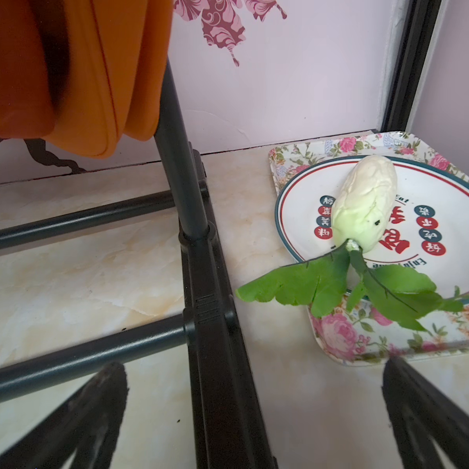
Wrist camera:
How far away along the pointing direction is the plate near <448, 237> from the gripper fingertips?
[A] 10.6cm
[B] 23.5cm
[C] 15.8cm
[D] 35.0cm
[C] 15.8cm
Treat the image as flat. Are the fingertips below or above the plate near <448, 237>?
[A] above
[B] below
[B] below
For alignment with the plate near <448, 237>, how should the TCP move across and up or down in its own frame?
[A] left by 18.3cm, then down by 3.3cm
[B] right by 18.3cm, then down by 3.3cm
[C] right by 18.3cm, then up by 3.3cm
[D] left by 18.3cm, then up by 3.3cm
[B] right by 18.3cm, then down by 3.3cm
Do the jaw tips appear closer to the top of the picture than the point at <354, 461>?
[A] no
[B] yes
[B] yes
